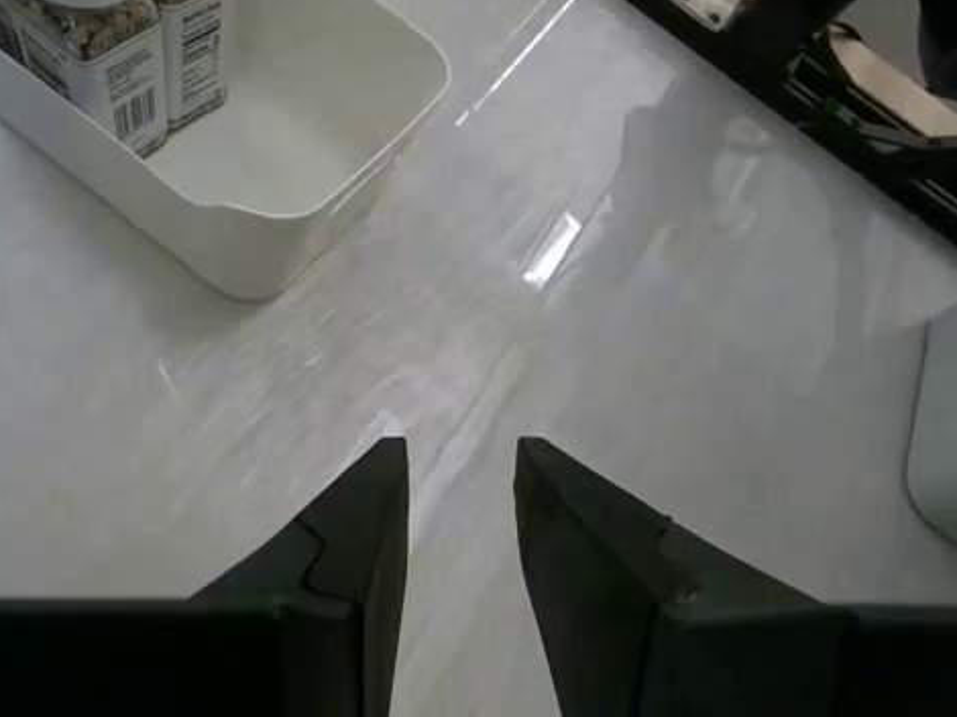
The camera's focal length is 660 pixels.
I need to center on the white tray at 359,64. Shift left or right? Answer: Left.
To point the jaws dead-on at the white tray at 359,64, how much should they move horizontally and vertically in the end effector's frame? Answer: Left: 1.4 inches and up: 3.1 inches.
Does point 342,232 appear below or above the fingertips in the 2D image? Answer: Above.
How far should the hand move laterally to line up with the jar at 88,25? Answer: Left: 5.0 inches.
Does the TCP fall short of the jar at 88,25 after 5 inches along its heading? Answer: Yes.
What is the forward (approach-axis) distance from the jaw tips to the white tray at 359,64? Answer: 10.1 inches.
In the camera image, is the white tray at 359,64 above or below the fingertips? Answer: Above.
